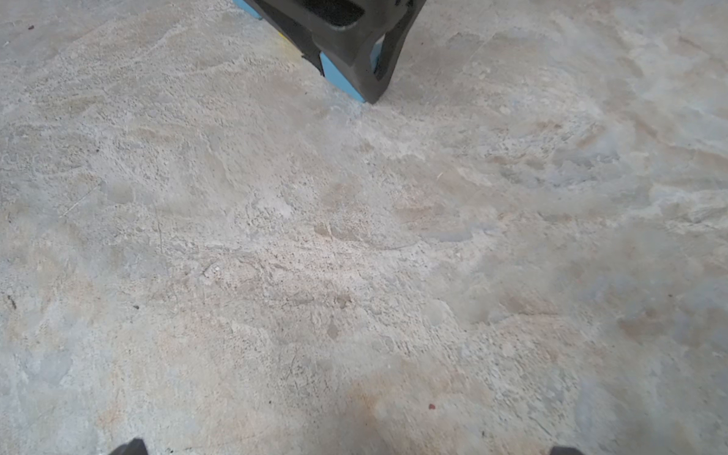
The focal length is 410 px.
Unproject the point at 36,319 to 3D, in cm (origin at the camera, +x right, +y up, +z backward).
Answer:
(-15.5, -4.0, -18.5)

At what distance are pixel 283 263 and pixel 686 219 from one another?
0.182 meters

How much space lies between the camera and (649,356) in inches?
6.50

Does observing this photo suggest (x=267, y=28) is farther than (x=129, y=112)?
Yes

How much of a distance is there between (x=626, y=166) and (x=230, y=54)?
9.21 inches

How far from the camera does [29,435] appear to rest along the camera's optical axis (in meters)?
0.161

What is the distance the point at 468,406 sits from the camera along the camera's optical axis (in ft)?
0.523

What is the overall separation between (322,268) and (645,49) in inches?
8.51

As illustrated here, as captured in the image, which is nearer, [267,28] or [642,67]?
[642,67]

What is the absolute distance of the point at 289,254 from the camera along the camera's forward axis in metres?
0.194

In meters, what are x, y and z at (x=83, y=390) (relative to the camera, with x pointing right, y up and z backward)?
(-0.120, -0.065, -0.169)

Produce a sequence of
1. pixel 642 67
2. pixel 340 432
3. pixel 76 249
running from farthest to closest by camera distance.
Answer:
pixel 642 67, pixel 76 249, pixel 340 432

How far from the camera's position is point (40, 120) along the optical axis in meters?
0.248

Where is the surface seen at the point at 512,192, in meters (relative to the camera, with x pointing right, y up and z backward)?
(0.071, 0.015, -0.203)

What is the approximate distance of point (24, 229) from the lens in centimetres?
21.0

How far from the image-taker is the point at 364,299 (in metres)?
0.182

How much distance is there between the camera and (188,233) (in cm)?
20.3

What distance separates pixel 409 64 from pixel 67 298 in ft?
0.710

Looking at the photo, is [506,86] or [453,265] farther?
[506,86]

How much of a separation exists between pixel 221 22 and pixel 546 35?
211mm

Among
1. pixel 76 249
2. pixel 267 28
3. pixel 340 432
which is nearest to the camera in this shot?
pixel 340 432

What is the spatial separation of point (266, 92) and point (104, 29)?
0.477 feet

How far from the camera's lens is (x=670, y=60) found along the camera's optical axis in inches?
9.28
